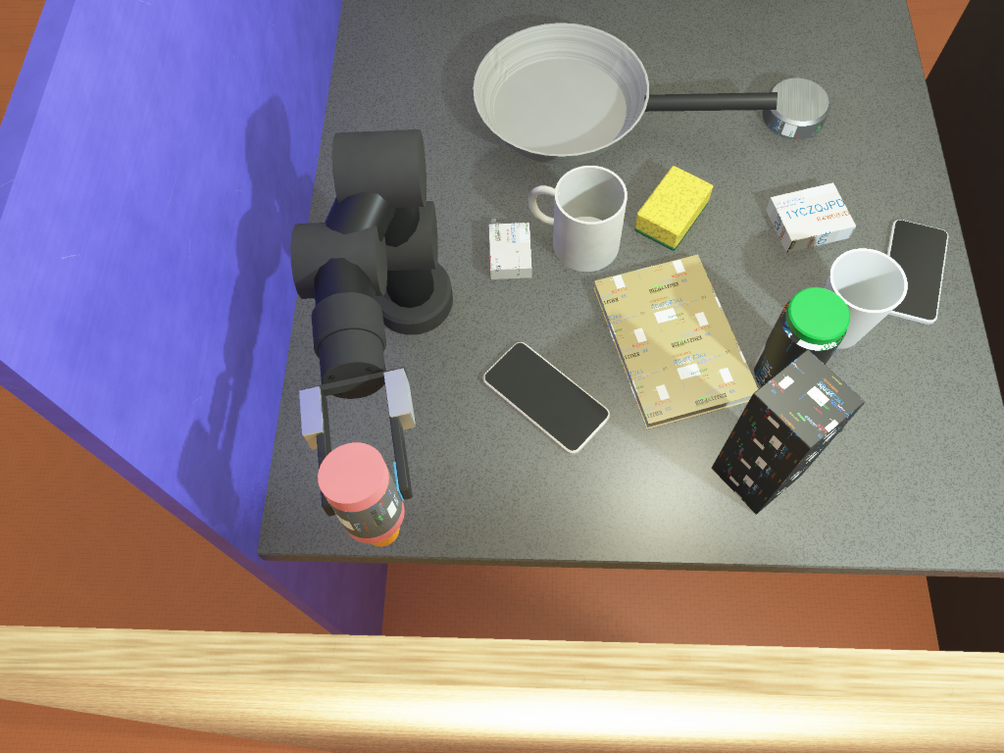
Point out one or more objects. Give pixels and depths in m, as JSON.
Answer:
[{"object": "can", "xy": [798, 109], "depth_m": 1.152}, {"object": "phone", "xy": [919, 268], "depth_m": 1.071}]

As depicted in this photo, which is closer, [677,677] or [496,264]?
[677,677]

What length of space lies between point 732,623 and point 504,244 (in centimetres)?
102.3

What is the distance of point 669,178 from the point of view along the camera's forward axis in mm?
1105

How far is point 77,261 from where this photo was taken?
1.884 ft

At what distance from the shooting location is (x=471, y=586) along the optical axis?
1766mm

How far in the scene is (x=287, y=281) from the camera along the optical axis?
3.453 feet

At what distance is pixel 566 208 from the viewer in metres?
1.094

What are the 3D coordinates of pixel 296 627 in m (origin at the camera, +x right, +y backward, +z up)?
(-0.417, -1.742, -0.511)

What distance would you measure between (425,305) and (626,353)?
9.80 inches

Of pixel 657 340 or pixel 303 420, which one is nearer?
pixel 303 420

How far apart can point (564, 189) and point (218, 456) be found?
1.697 ft

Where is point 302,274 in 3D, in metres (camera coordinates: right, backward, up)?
(-0.192, -0.826, 0.099)

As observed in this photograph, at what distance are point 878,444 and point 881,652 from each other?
66.6 centimetres

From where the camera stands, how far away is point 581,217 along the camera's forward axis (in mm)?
1126

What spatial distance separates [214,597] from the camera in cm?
177.4

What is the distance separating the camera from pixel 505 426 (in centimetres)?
100.6

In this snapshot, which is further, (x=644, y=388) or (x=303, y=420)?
(x=644, y=388)
